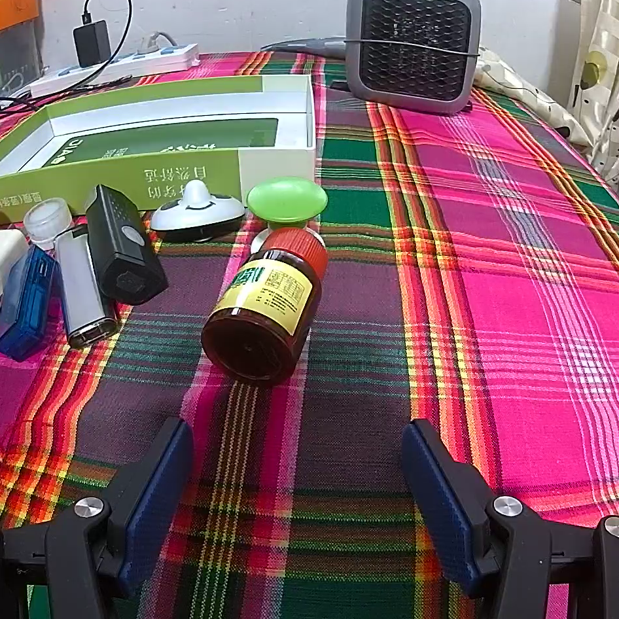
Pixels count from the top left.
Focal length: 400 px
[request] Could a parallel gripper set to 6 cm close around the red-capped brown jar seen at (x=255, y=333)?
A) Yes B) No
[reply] A) Yes
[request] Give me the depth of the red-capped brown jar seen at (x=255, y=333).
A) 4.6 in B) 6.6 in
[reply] A) 4.6 in
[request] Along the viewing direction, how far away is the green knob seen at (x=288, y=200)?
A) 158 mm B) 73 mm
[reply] A) 158 mm
